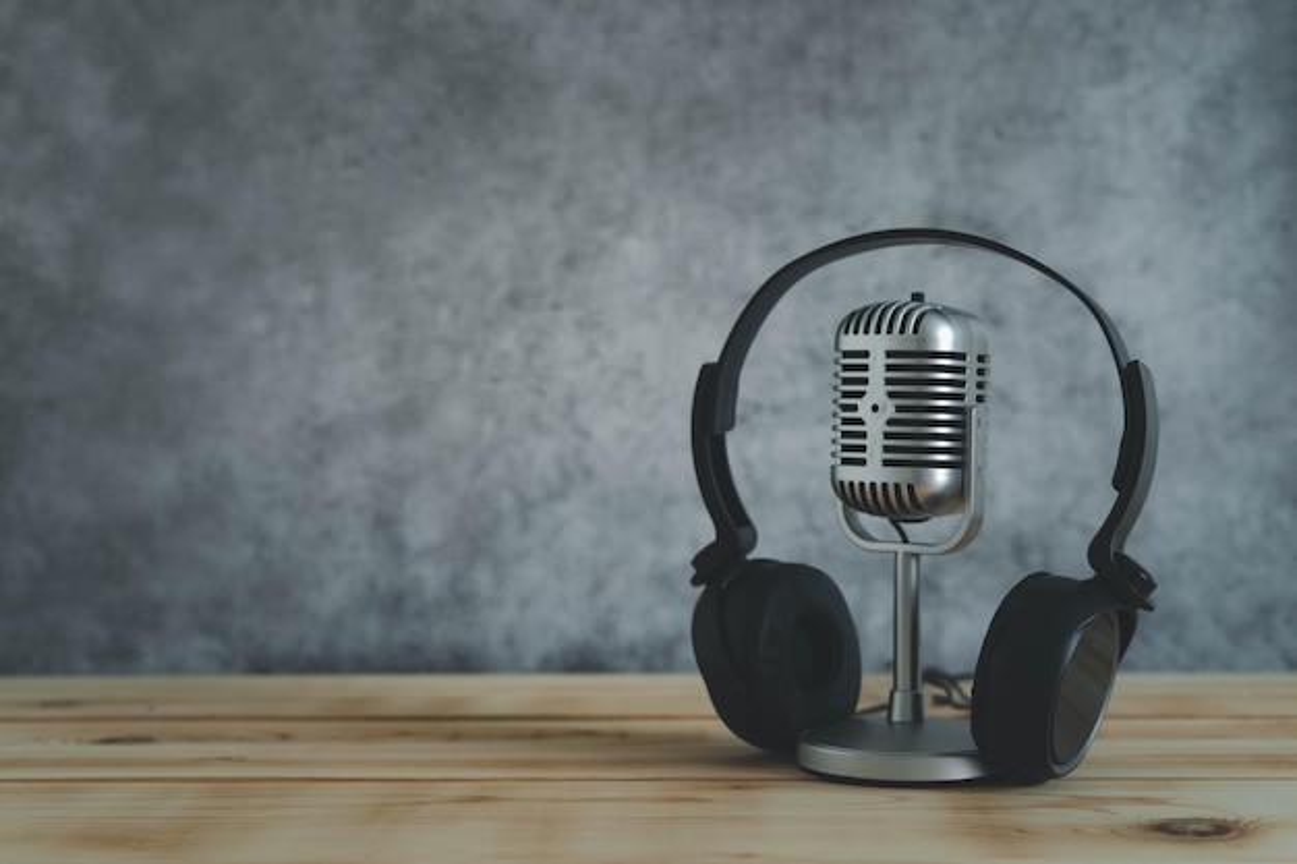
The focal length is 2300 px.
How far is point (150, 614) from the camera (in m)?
1.147
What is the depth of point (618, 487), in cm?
114.5
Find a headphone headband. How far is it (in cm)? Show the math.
Location: (761, 307)
Opposite edges: (695, 394), (1155, 436)
Apparent span = √((1155 − 695)² + (436 − 394)²) = 462 px
True span ≈ 17.8 cm
Depth = focal length × true span ÷ apparent span = 2300 × 17.8 ÷ 462 = 88.6 cm
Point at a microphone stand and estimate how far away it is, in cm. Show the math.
Location: (906, 699)
Opposite edges: (885, 782), (972, 413)
Apparent span = √((972 − 885)² + (782 − 413)²) = 379 px
True span ≈ 14.1 cm
Depth = focal length × true span ÷ apparent span = 2300 × 14.1 ÷ 379 = 85.6 cm
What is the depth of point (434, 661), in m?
1.148
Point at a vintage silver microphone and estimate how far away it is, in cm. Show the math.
Location: (898, 485)
Opposite edges: (894, 780), (914, 295)
Apparent span = √((914 − 894)² + (780 − 295)²) = 485 px
True span ≈ 17.9 cm
Depth = focal length × true span ÷ apparent span = 2300 × 17.9 ÷ 485 = 84.9 cm
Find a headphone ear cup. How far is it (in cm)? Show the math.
Location: (1045, 676)
Opposite edges: (1014, 778), (1074, 581)
Apparent span = √((1074 − 1014)² + (778 − 581)²) = 206 px
True span ≈ 7.4 cm
Depth = focal length × true span ÷ apparent span = 2300 × 7.4 ÷ 206 = 82.6 cm
